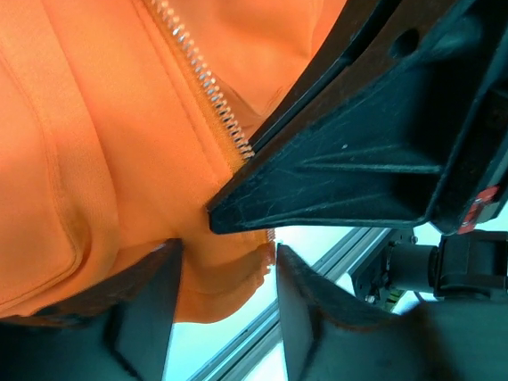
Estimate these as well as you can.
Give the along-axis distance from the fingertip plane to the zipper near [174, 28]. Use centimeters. 3.3
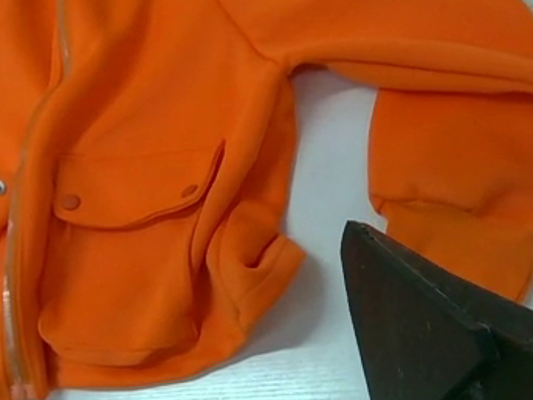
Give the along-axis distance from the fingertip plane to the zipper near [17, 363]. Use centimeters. 10.6
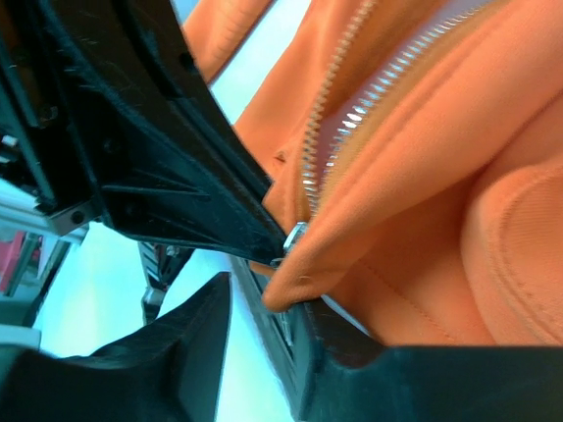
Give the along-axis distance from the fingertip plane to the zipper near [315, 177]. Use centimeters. 1.3
